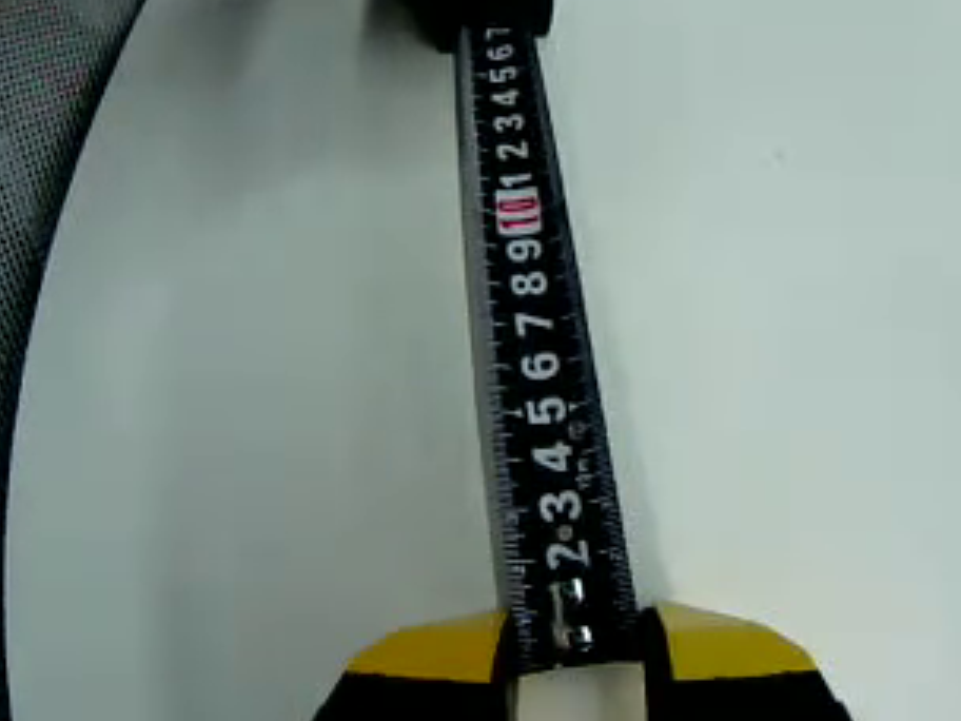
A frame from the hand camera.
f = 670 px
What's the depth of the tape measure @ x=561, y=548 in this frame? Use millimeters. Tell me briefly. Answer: Approximately 121 mm.
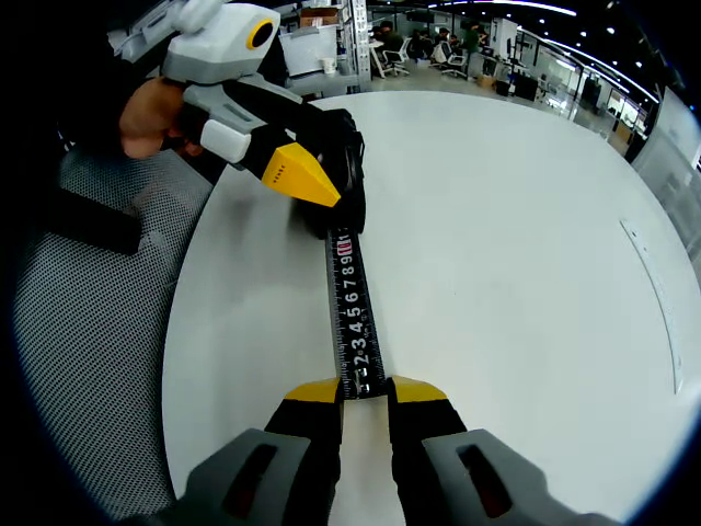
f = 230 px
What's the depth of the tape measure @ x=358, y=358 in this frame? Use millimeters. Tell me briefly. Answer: Approximately 121 mm.
